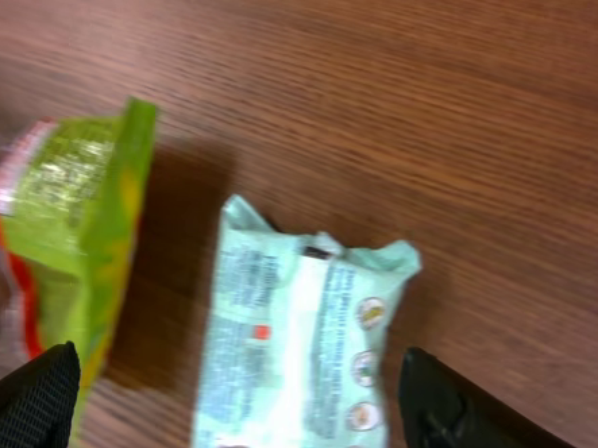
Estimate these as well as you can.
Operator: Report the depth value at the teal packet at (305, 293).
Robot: 6.2 inches
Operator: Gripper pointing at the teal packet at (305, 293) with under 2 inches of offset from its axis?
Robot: Yes
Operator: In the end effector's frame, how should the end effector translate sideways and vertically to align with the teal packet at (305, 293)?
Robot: Right: 1.0 inches; down: 0.9 inches
